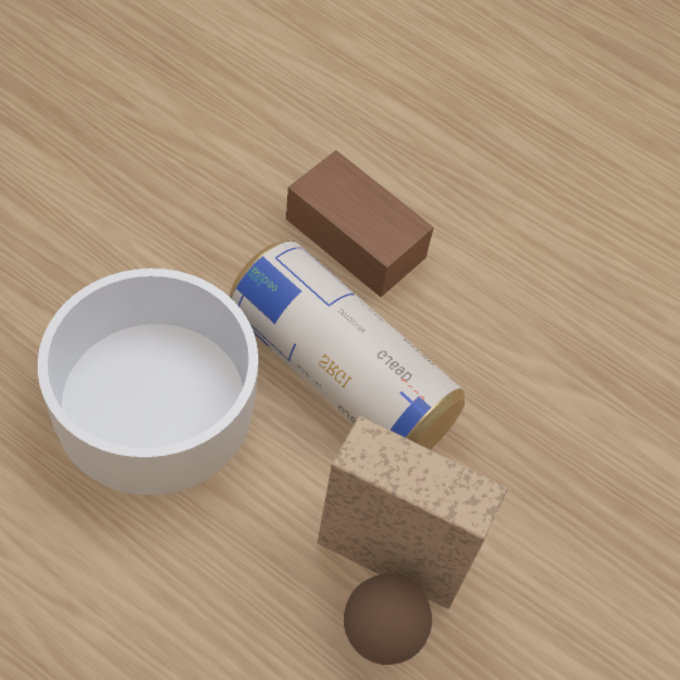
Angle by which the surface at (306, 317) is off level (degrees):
27
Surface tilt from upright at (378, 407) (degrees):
42
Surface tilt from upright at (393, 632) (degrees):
55
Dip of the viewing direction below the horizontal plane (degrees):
59
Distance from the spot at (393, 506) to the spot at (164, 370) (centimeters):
18
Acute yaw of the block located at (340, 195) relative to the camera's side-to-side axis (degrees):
43
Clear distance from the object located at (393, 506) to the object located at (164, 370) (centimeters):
6
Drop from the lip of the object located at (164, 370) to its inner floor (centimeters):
5
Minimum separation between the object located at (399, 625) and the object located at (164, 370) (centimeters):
10
